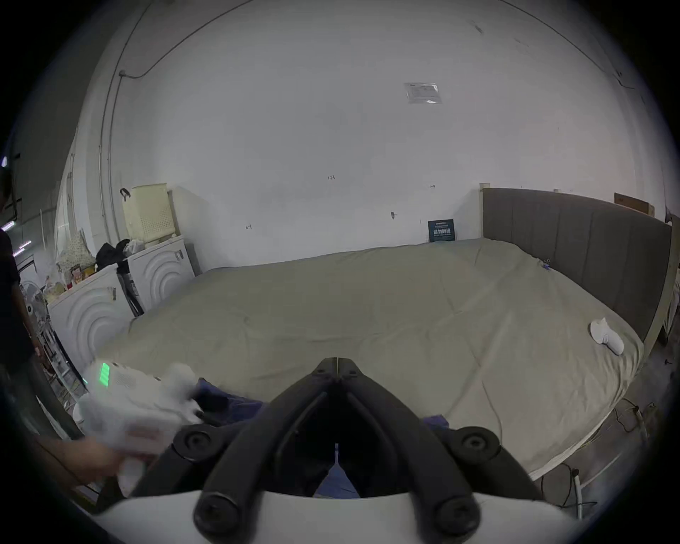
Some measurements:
<question>Estimate how far from the lens the spot at pixel (225,140) is. Measure in mm. A rough figure will do. Tell me briefly.</question>
<answer>Looks like 1099 millimeters.</answer>
<question>Which is nearest the camera out of the spot at pixel (474,407) and the spot at pixel (221,157)? Tell me briefly.</question>
<answer>It looks like the spot at pixel (474,407) is nearer.</answer>
<question>Checking: how far is the spot at pixel (259,190) from the spot at pixel (179,271) (mm)? A rough figure will do. Tell me briefly.</question>
<answer>It's about 873 millimeters.</answer>
<question>Is the spot at pixel (179,271) more than 500 millimeters from where the picture was taken? (Y/N)</question>
<answer>Y.</answer>
<question>From this vantage point, how far off is the spot at pixel (428,364) (mm)? A rough figure will do. Tell me briefly.</question>
<answer>About 346 millimeters.</answer>
<question>Does the spot at pixel (259,190) fall at a range of less than 3000 millimeters from the camera? (Y/N)</question>
<answer>Y.</answer>
